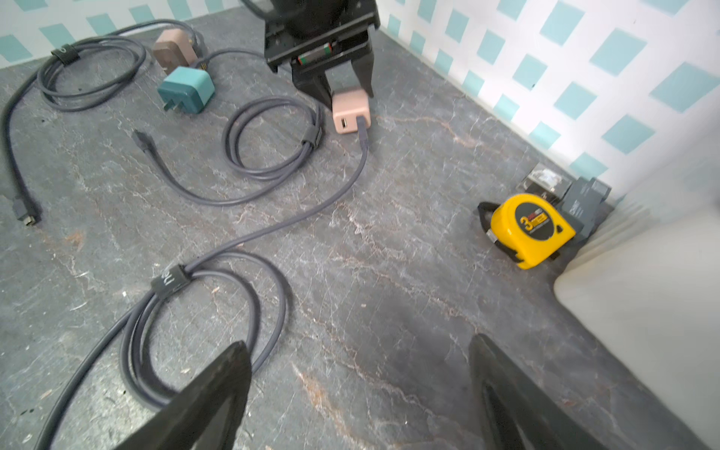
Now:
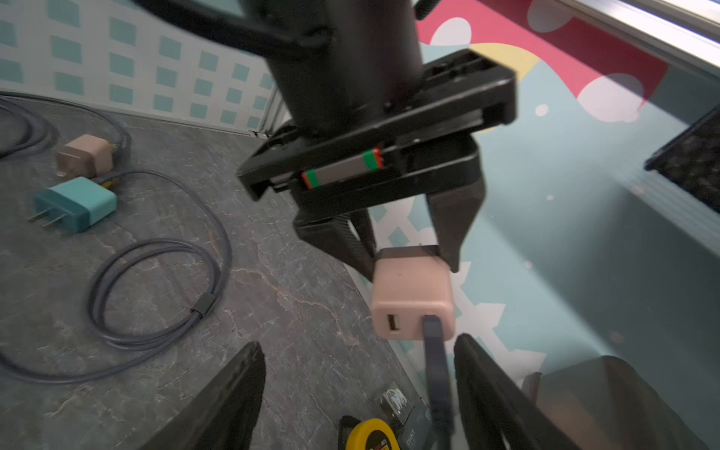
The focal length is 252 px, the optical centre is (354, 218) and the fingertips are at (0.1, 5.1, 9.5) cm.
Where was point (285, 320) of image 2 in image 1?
[392, 138]
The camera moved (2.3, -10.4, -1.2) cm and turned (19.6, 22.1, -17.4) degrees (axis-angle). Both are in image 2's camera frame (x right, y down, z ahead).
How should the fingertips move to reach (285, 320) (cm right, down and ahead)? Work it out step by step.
In image 1: (392, 138)
Lens distortion: small, but non-square pixels can throw off triangulation
Depth by eye ≈ 31.7 cm
Right of the camera ≈ -8.6 cm
Down from the camera ≈ 12.0 cm
Offset = (right, down, depth) − fingertips = (-8.6, 12.0, 31.7) − (0.1, 5.1, 9.5) = (-8.7, 6.9, 22.2) cm
Is that point where the fingertips would close? no
